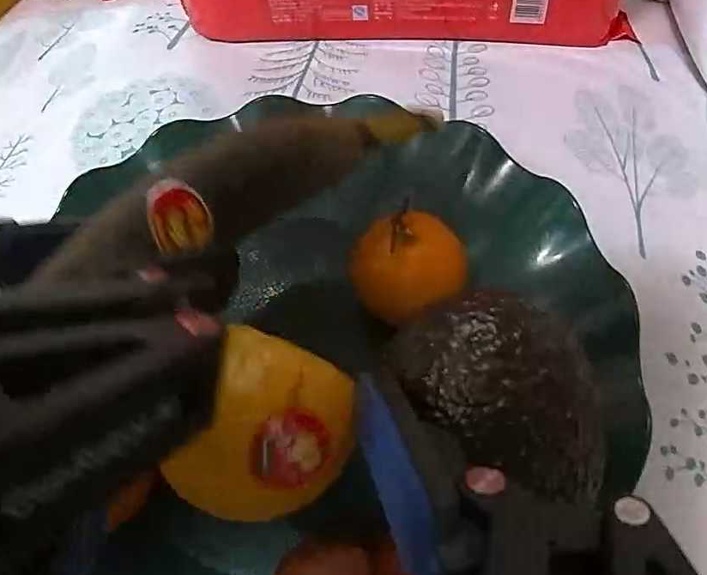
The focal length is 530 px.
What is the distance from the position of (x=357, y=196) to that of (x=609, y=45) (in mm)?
217

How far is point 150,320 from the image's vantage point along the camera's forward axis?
0.295 ft

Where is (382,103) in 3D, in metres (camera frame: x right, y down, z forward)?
(0.014, -0.078, 0.217)

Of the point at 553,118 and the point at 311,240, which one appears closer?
the point at 311,240

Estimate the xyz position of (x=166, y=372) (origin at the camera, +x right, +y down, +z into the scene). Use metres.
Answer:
(-0.028, 0.013, 0.075)

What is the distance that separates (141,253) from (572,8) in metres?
0.274

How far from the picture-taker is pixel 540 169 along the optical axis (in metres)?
0.231

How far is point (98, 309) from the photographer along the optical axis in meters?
0.084

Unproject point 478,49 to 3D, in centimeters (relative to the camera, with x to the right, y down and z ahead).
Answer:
(7.9, -13.7, 28.3)

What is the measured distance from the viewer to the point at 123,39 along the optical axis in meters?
0.315

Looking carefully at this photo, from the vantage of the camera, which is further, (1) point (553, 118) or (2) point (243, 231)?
(1) point (553, 118)

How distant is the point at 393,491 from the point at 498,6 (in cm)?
26.7

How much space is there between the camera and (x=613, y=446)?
5.55 inches

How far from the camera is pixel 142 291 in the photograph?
94mm

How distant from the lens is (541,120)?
9.75 inches

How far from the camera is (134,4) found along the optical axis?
34.6cm

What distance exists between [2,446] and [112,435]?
0.021m

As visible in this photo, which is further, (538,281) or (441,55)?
(441,55)

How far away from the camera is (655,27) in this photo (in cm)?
29.9

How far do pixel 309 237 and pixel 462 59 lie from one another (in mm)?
155

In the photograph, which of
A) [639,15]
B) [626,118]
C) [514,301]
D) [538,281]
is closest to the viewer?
[514,301]

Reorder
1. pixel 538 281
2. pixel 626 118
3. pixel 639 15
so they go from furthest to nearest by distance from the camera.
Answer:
1. pixel 639 15
2. pixel 626 118
3. pixel 538 281

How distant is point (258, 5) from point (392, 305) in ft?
0.675
